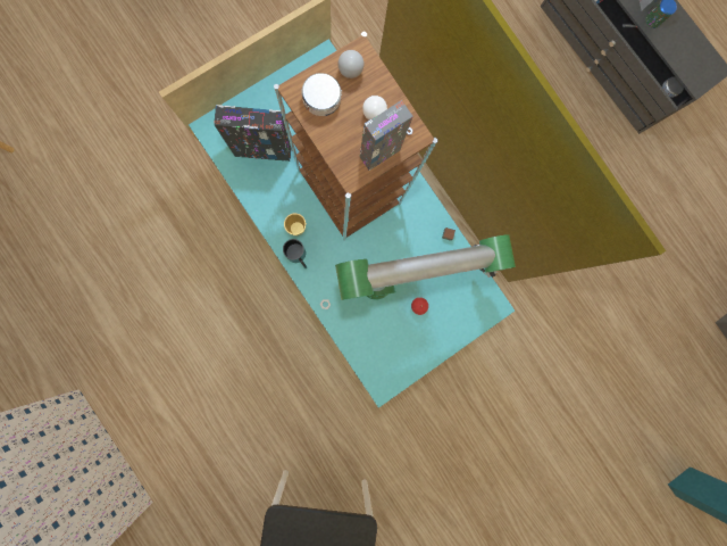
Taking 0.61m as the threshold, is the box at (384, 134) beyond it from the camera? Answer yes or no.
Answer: yes
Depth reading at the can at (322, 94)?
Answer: 1.06m
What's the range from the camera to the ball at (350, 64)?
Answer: 1.05m
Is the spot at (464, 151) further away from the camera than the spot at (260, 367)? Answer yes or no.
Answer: no
